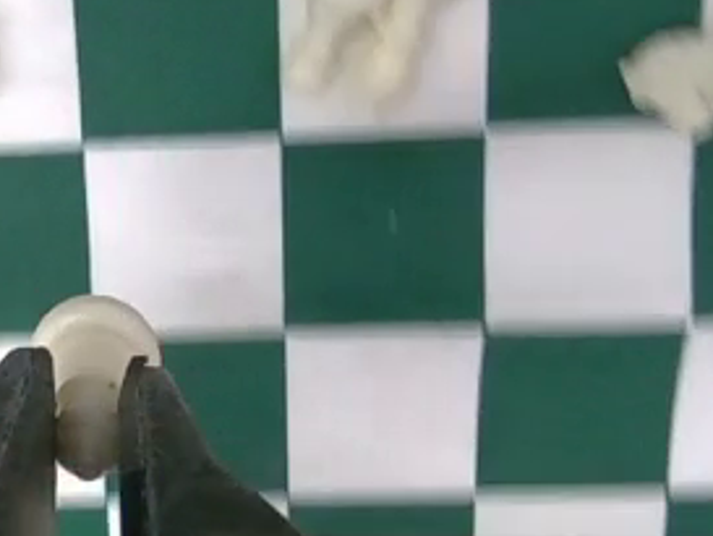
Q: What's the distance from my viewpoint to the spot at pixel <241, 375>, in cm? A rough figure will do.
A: 22 centimeters
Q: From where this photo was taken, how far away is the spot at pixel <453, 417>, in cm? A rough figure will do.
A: 23 centimeters
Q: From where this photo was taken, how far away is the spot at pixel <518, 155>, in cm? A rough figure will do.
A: 21 centimeters
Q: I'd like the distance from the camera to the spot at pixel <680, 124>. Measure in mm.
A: 210 millimeters
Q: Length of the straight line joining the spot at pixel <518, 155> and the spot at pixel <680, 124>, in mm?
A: 27 millimeters
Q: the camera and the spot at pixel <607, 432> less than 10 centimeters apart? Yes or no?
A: No
